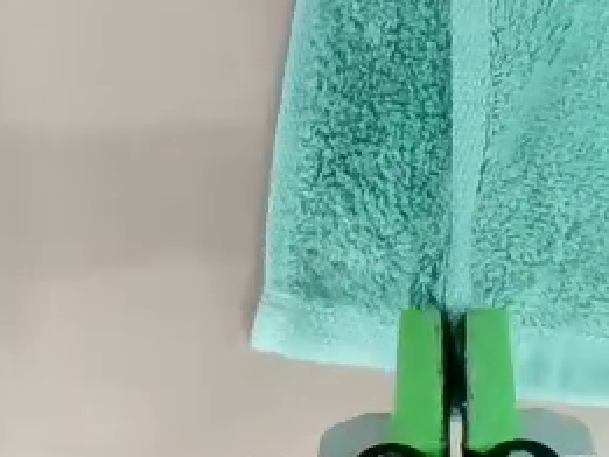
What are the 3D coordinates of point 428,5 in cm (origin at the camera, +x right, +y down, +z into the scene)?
(2.8, -5.2, 19.2)

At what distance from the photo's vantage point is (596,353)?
8.95 inches

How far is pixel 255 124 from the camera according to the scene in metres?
0.202

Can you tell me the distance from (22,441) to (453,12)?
0.543 ft

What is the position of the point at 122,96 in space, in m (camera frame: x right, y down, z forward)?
(-0.044, -0.030, 0.198)

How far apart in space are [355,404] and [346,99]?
0.277 ft

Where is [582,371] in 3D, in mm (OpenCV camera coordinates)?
(77, 42, 228)

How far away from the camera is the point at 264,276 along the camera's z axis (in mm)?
215

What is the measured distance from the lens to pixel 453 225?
0.211 m

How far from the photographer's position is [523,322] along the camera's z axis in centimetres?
22.2

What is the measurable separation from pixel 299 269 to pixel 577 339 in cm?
8.0

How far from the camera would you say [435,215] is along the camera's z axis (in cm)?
21.0

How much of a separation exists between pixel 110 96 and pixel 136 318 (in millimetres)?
57

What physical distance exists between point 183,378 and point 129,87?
0.078 metres

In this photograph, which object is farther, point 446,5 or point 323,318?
point 323,318

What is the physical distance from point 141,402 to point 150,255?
1.70 inches

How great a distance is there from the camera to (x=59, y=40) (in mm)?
193

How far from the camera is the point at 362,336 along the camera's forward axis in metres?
0.221

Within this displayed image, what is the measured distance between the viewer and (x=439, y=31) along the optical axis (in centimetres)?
19.4

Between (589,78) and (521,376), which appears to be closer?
(589,78)
